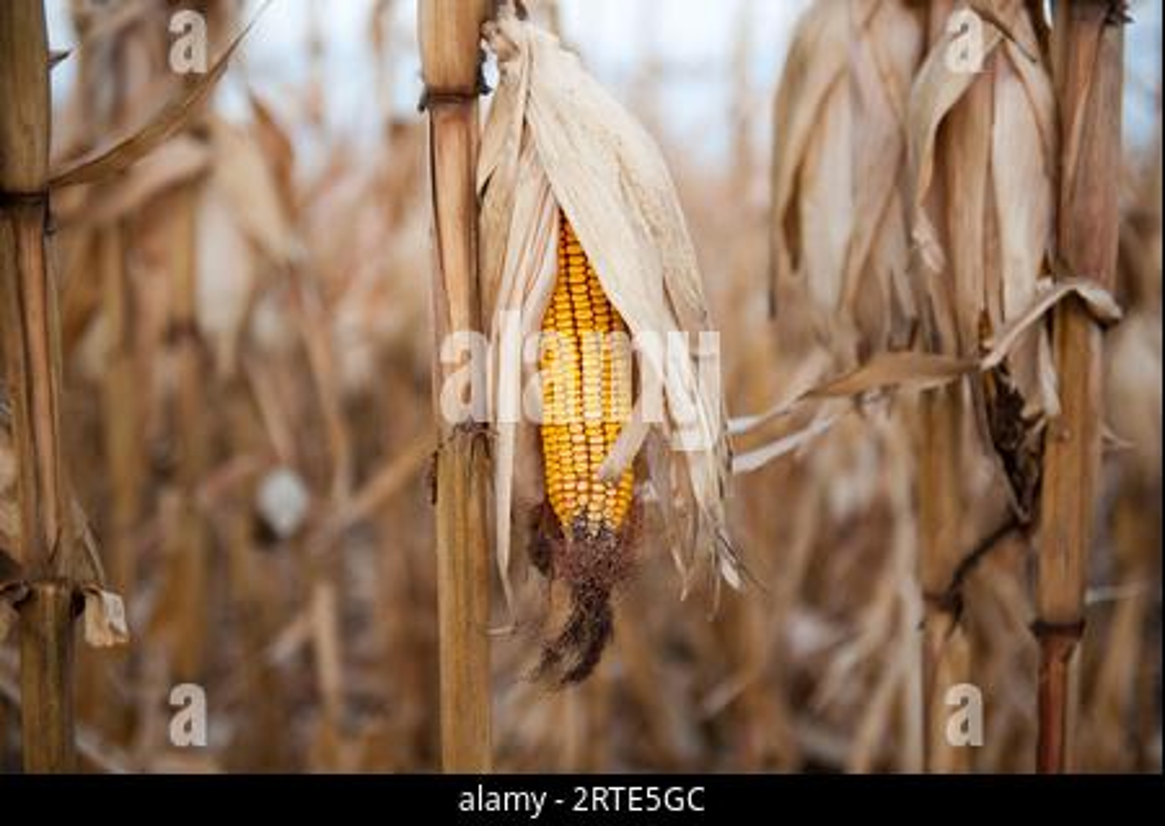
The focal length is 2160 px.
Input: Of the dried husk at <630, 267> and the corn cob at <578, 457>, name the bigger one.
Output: dried husk
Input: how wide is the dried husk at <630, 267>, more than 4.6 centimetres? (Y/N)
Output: Y.
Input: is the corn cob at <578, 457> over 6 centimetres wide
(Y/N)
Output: N.
